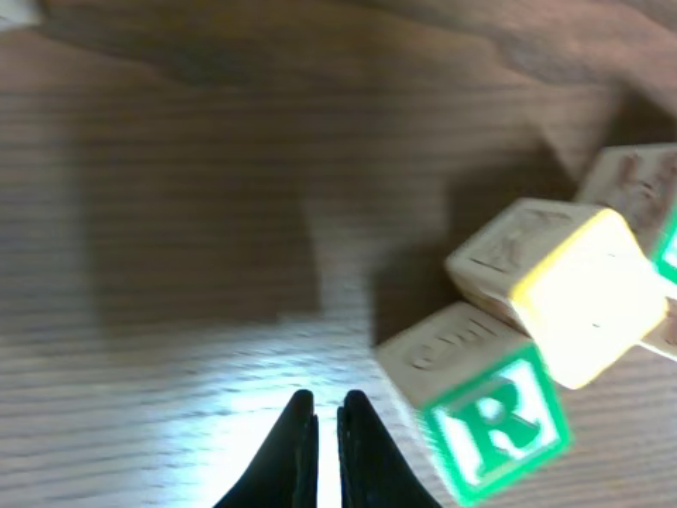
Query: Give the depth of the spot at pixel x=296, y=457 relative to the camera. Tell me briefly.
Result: The camera is separated from the spot at pixel x=296, y=457 by 2.8 inches.
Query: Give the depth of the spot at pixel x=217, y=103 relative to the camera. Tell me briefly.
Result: The camera is separated from the spot at pixel x=217, y=103 by 4.0 inches.
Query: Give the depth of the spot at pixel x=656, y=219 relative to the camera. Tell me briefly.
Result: The camera is separated from the spot at pixel x=656, y=219 by 4.1 inches.
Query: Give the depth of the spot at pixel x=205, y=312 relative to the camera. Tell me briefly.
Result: The camera is separated from the spot at pixel x=205, y=312 by 4.3 inches.
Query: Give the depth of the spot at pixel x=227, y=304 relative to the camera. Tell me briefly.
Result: The camera is separated from the spot at pixel x=227, y=304 by 4.4 inches.
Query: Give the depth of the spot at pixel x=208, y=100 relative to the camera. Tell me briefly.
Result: The camera is separated from the spot at pixel x=208, y=100 by 4.0 inches.
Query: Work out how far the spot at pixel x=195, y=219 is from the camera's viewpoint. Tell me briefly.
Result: Relative to the camera, the spot at pixel x=195, y=219 sits at a depth of 4.2 inches.
